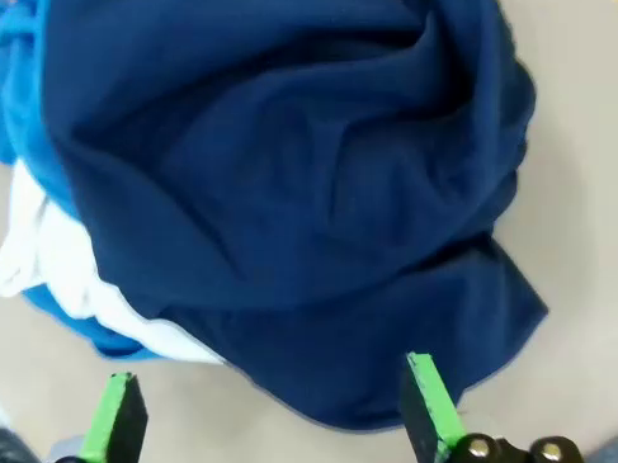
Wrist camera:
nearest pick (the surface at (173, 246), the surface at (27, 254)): The surface at (173, 246).
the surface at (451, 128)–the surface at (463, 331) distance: 6.5 cm.
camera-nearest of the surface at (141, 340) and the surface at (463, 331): The surface at (463, 331).
